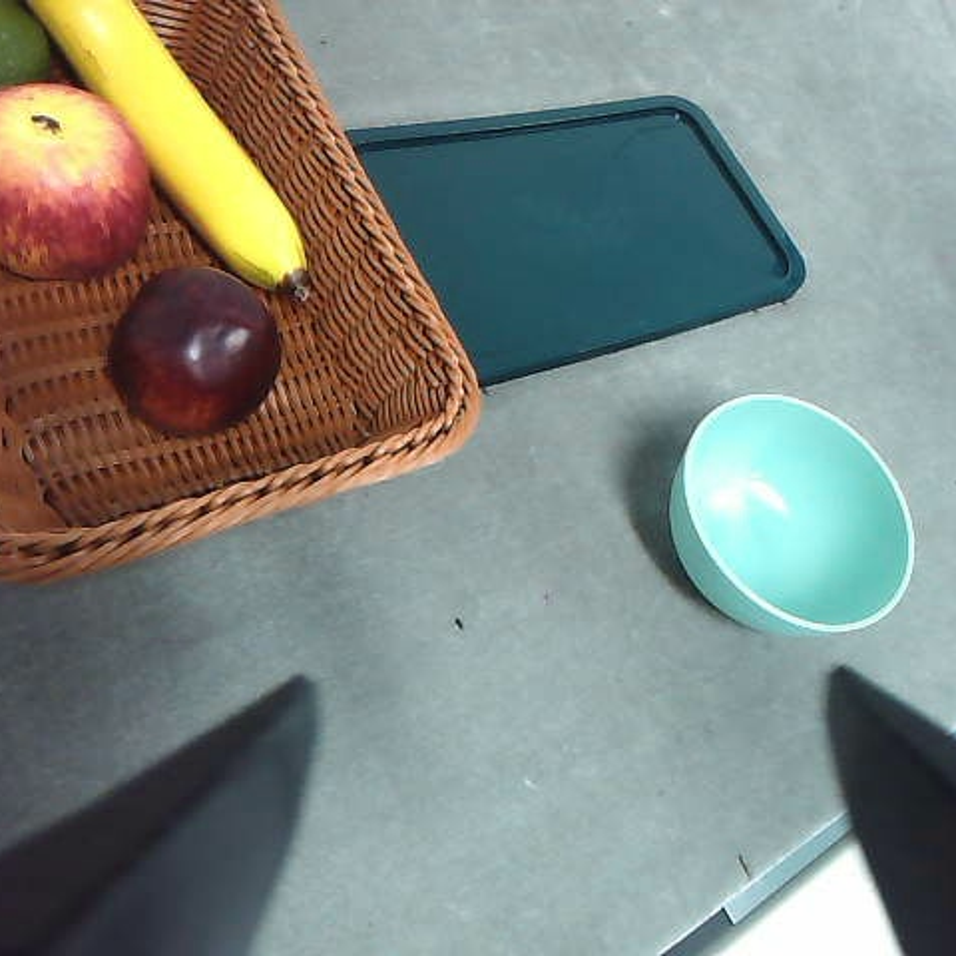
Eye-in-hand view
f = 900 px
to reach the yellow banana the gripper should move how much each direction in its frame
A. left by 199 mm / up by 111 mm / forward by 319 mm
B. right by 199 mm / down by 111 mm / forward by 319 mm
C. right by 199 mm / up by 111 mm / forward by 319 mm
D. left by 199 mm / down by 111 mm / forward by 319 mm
A
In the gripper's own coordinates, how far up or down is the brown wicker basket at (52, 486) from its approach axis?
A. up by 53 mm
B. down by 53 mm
B
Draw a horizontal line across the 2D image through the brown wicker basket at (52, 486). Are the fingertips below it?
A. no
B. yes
B
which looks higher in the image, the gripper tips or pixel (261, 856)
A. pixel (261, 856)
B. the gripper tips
B
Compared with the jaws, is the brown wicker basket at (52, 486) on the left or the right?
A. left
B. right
A
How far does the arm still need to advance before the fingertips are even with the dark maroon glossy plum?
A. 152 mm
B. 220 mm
B
